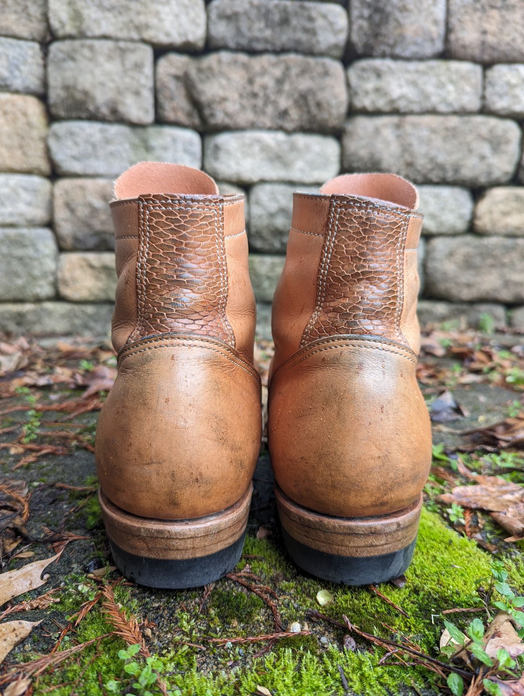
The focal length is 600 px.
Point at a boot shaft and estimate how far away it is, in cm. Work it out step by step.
Location: (350, 264)
Opposite edges: (277, 366), (388, 175)
Size in the image = sqrt((388 - 277)**2 + (366 - 175)**2) = 221 px
True size ~ 11.6 cm
Depth = focal length * true size / size in the image = 600 * 11.6 / 221 = 31.5 cm
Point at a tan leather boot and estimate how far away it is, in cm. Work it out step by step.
Location: (179, 381)
Opposite edges: (179, 169), (179, 587)
Size in the image = 587 - 169 = 418 px
True size ~ 20.7 cm
Depth = focal length * true size / size in the image = 600 * 20.7 / 418 = 29.7 cm
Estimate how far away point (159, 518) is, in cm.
28.1
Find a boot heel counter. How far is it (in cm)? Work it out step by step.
Location: (350, 427)
Opposite edges: (336, 338), (363, 515)
Size in the image = sqrt((363 - 336)**2 + (515 - 338)**2) = 179 px
True size ~ 8.9 cm
Depth = focal length * true size / size in the image = 600 * 8.9 / 179 = 29.8 cm
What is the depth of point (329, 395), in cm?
30.2
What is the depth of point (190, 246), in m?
0.30
